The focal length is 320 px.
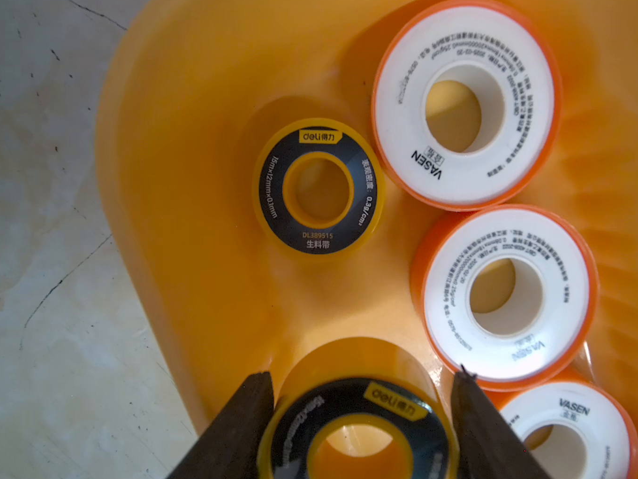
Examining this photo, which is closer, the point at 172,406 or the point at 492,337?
the point at 492,337

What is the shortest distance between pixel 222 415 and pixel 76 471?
0.507ft

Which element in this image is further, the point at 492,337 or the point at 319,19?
the point at 492,337

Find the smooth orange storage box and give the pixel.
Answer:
(202, 90)

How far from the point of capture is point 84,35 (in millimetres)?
141

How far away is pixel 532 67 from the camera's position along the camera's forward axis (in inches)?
4.01

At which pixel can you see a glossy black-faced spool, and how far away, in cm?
(388,403), 7.9 cm

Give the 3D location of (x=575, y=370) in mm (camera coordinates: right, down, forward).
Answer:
(124, 59, 143)

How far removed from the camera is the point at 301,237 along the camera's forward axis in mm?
127

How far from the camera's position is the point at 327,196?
0.13m

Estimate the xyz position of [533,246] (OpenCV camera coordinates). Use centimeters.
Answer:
(8.3, 0.2, 11.4)

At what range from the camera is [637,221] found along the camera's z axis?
105 millimetres

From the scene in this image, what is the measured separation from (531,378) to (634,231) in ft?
0.22

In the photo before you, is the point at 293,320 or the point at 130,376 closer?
the point at 293,320

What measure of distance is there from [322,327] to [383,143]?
83 mm

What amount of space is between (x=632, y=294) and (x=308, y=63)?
0.512ft

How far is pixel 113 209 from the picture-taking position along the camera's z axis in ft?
0.28

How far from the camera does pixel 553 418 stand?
12.5 cm

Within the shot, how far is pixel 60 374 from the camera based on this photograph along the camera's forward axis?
0.563 feet
